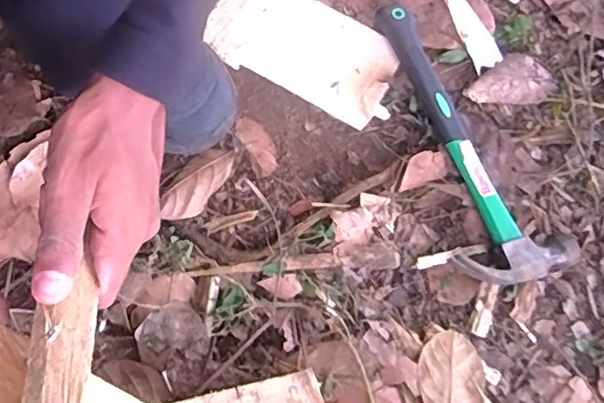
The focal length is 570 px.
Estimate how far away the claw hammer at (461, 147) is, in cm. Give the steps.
Edge pixels: (377, 13), (562, 269)
Real size parallel to the image plane ≈ 27.5 cm
Size in pixels = √((562 - 377)² + (269 - 13)²) = 316 px
Distance = focal length × real size / size in pixels = 570 × 27.5 / 316 = 49.6 cm
